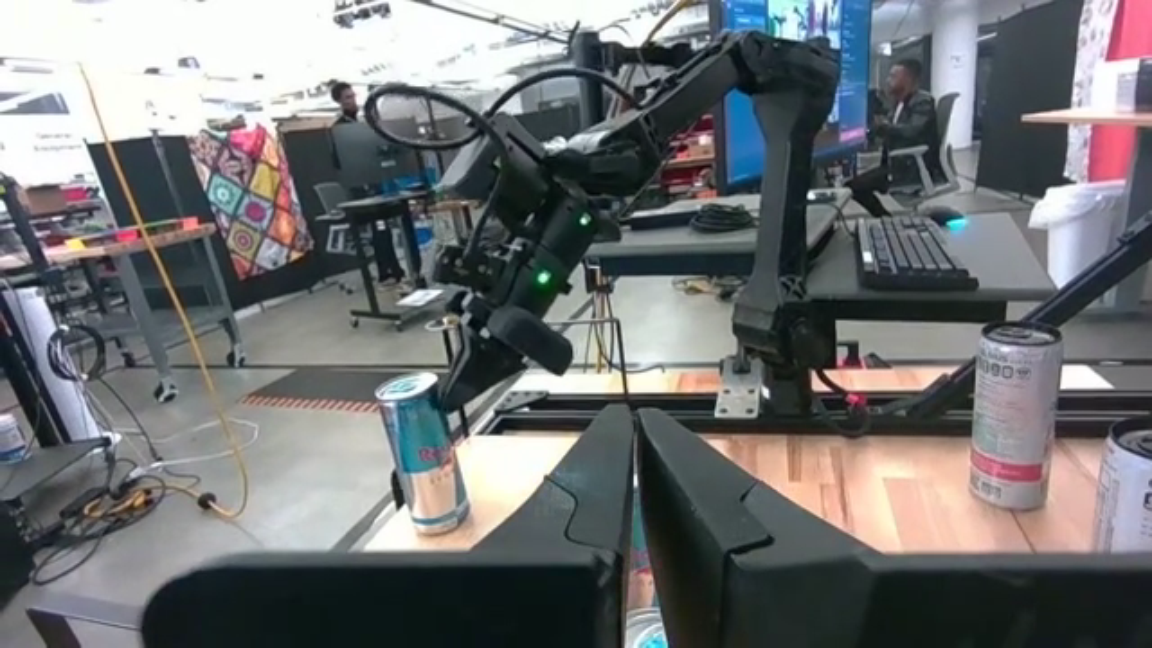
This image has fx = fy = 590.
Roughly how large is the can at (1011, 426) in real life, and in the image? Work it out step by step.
True span ≈ 15.9 cm
Opposite edges: (1003, 506), (1023, 323)
Apparent span = √((1023 - 1003)² + (506 - 323)²) = 184 px
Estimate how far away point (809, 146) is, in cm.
59.0
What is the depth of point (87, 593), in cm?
193.2
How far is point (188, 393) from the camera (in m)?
3.616
